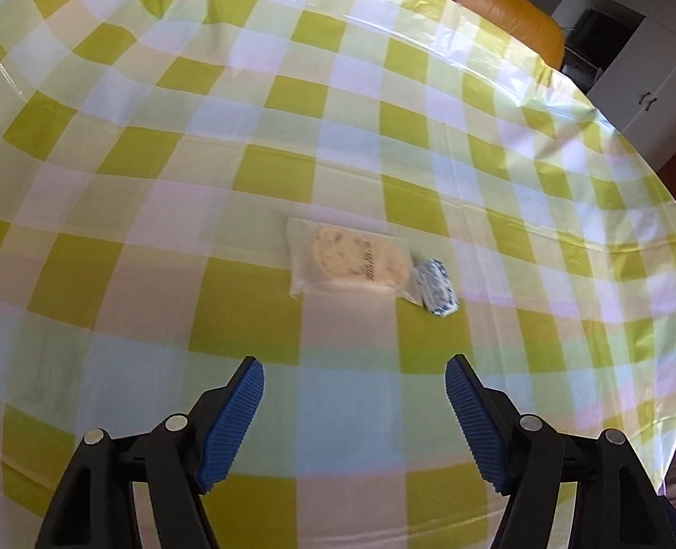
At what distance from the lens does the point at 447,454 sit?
0.482 feet

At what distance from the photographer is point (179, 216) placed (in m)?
0.176

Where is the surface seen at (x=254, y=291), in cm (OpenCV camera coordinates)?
(-4.6, 0.9, 16.7)

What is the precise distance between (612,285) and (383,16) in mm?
457

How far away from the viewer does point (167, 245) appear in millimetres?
164

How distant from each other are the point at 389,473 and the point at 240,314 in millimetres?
114

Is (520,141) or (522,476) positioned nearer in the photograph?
(522,476)

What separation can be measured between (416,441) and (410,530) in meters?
0.052

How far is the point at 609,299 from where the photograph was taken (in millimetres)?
279

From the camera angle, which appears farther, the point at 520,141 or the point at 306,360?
the point at 520,141

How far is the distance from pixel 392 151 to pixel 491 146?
0.507 feet

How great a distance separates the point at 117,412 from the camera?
0.363 ft

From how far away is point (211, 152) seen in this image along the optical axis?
0.210 m

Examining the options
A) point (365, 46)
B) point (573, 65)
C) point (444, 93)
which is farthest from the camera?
point (573, 65)

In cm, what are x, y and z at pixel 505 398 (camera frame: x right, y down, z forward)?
(5.2, 3.9, 8.2)

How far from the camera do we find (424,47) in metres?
0.316

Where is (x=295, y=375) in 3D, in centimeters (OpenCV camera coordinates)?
(-2.2, 5.0, 14.9)

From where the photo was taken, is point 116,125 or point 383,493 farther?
point 116,125

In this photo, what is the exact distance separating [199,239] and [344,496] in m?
0.160

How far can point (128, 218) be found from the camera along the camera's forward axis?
0.536 ft

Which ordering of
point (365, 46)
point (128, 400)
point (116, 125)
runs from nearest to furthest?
point (128, 400) < point (116, 125) < point (365, 46)

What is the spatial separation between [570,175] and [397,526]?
1.513 feet

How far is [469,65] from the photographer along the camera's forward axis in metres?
0.333
